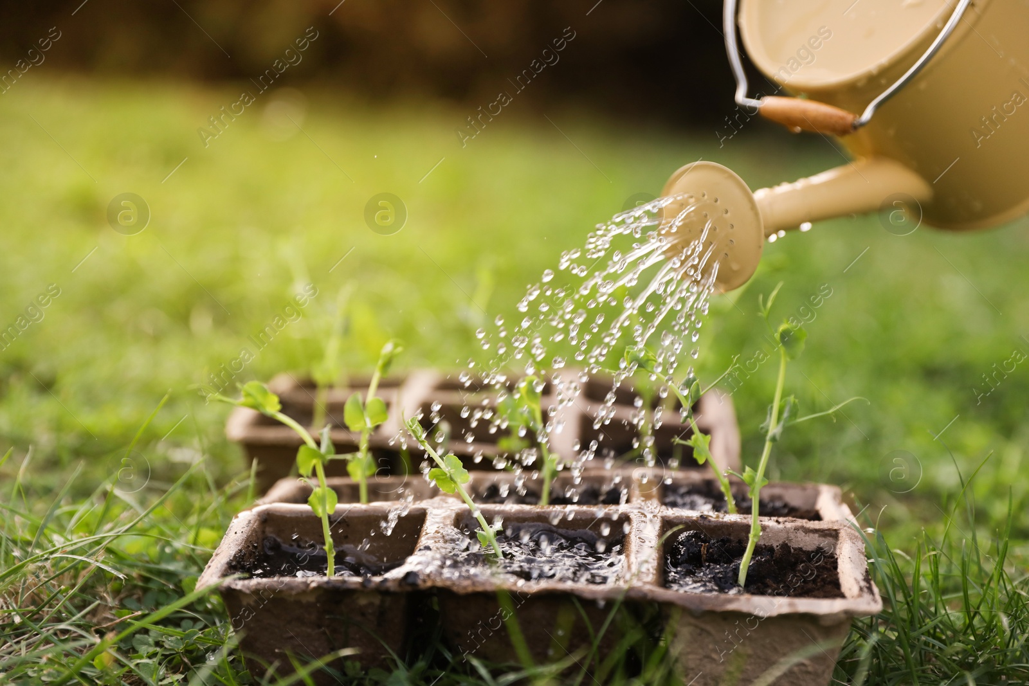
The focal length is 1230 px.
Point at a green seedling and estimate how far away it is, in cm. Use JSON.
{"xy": [776, 418], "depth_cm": 46.6}
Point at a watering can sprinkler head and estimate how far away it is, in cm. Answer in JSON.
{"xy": [770, 209], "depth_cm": 48.1}
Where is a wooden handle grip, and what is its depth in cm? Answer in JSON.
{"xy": [808, 115], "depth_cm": 47.9}
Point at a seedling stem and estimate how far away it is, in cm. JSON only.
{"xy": [763, 467], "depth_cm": 45.3}
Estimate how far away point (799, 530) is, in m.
0.472
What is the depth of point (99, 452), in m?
0.677
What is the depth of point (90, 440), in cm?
68.4
